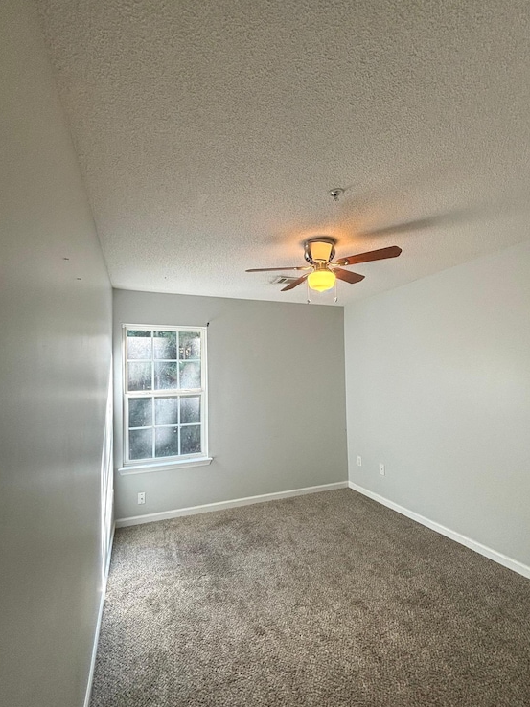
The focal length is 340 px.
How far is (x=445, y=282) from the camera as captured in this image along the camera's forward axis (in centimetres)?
321

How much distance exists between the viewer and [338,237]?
2.40 metres

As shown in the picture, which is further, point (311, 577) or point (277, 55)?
point (311, 577)

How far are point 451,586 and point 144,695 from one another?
208 centimetres

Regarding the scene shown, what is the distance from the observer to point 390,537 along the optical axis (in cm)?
312

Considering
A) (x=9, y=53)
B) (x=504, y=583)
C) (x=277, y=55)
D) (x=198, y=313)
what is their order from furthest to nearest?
(x=198, y=313) > (x=504, y=583) > (x=277, y=55) > (x=9, y=53)

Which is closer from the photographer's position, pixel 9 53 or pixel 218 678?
pixel 9 53

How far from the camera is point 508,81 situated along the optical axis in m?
1.17

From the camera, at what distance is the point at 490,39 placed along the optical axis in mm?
1034

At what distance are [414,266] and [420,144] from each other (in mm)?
1760

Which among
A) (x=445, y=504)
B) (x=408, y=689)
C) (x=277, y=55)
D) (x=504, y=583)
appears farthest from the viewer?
(x=445, y=504)

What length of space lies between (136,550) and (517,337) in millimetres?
3658

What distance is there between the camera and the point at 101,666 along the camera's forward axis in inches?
70.6

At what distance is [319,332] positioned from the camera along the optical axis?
460 centimetres

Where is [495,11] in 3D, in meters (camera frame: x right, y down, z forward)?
(0.62, -0.92, 0.96)

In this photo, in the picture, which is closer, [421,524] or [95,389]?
[95,389]

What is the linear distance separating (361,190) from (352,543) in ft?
9.43

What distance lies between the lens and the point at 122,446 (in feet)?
12.0

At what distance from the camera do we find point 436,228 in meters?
2.31

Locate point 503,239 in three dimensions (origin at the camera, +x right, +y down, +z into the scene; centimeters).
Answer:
(175, -83, 252)

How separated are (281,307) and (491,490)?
293 cm

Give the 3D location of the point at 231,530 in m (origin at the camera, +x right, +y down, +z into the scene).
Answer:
(-0.33, 1.79, 3.39)

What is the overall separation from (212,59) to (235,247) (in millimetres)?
1504
